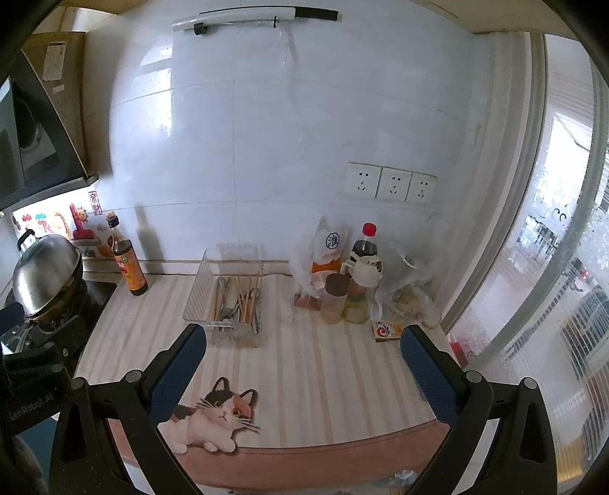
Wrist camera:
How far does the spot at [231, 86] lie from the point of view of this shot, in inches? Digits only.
15.9

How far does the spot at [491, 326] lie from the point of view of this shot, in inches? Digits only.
19.4

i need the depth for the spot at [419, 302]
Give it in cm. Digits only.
58.7

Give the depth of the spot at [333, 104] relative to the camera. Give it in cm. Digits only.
45.0

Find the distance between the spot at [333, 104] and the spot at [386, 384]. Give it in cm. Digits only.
65.8

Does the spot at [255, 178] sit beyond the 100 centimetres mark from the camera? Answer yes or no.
No.

